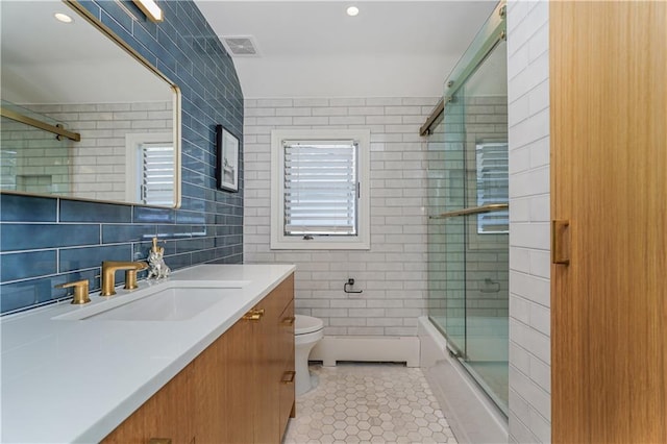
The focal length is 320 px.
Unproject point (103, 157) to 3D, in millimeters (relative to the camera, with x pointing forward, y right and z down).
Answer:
(1165, -829, -231)

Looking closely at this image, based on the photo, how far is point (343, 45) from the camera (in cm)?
246

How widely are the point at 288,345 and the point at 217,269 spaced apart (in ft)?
1.87

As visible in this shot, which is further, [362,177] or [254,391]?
[362,177]

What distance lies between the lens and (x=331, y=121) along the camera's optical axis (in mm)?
2812

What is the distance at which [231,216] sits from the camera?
2.57 meters

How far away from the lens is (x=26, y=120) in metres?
0.90

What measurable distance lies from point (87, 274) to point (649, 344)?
1525 mm

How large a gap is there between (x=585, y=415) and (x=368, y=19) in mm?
2347

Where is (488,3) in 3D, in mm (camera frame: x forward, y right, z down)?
(2014, 965, -1362)

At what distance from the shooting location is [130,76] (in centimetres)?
132

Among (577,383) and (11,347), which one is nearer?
(11,347)

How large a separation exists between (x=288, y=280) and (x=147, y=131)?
99 cm

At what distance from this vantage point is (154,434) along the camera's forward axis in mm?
550

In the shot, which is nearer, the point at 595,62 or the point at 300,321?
the point at 595,62

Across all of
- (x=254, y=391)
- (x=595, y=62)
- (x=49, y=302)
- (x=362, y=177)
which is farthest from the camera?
(x=362, y=177)

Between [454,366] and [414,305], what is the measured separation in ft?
2.90

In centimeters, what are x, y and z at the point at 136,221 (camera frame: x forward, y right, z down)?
(137, -84, 0)

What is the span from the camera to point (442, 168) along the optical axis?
94.9 inches

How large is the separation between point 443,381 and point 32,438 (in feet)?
7.06

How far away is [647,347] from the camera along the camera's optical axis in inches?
24.5

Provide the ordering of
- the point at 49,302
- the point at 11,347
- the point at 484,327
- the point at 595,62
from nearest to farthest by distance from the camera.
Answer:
the point at 11,347 < the point at 595,62 < the point at 49,302 < the point at 484,327

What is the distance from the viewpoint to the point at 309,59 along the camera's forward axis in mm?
2615
